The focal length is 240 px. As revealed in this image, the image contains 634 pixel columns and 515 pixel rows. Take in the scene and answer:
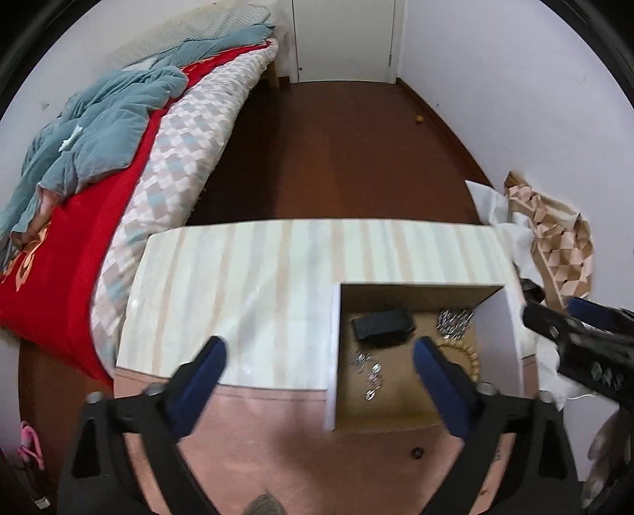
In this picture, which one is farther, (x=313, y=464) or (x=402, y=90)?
(x=402, y=90)

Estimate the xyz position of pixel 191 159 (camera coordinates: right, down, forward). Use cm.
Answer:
(-26.5, -22.5, 41.6)

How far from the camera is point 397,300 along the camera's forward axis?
22.8cm

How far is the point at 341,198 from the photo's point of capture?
957mm

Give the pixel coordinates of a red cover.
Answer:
(79, 222)

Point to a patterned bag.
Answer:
(555, 246)

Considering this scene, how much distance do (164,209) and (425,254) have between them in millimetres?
421

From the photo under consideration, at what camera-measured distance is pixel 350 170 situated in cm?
104.4

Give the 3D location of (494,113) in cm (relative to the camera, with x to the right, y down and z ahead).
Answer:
(80.5, -71.2, 72.4)

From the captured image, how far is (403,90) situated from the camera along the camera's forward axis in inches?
62.72

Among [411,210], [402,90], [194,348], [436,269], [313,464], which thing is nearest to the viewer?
[313,464]

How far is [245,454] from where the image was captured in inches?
7.47

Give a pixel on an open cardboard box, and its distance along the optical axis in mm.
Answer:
[335, 358], 174 mm

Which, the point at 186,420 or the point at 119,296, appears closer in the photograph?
the point at 186,420

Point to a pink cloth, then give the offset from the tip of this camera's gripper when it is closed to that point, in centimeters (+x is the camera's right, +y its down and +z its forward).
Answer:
(277, 436), offset (-4.2, 13.5, 7.1)

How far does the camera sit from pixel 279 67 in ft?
4.959

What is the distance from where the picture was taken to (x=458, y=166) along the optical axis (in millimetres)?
1084

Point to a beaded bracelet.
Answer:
(470, 355)

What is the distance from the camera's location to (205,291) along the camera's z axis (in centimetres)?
27.8

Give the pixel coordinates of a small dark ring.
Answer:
(416, 453)

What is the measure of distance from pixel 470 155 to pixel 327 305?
4.183ft

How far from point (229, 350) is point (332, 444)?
14.9 cm

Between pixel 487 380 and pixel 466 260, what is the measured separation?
0.540 ft
